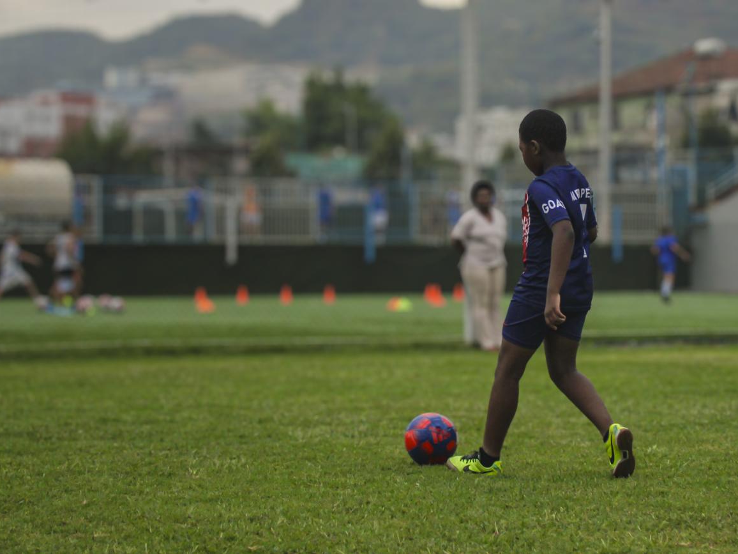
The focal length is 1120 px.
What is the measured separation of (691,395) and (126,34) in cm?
4171

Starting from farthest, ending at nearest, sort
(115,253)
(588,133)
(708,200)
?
1. (588,133)
2. (708,200)
3. (115,253)

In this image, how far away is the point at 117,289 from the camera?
2579 centimetres

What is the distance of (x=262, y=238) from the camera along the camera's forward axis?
29568mm

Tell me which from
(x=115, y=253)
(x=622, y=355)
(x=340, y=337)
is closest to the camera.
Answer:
(x=622, y=355)

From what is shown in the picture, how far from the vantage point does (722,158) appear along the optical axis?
35.1 meters

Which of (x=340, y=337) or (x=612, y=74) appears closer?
(x=340, y=337)

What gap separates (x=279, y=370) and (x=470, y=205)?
4.14 m

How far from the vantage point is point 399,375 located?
1057cm

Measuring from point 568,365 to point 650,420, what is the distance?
202 centimetres

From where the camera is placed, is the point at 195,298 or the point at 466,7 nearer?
the point at 466,7

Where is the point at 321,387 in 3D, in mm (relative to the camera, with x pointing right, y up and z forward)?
(-412, -956, 9684)

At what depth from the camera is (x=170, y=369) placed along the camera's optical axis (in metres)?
11.4

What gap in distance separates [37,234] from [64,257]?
19.9 feet

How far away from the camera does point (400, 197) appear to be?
103ft

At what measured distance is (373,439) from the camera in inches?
270

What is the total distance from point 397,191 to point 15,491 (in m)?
26.2

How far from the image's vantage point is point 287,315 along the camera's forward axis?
19565 mm

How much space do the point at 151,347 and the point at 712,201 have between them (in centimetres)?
2442

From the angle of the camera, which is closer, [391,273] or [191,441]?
[191,441]

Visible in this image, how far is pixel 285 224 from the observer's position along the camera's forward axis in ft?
98.9

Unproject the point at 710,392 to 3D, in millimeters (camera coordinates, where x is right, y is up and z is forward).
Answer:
(2710, -911, 8902)

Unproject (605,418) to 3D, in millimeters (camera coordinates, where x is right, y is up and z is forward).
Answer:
(1199, -719, 5688)
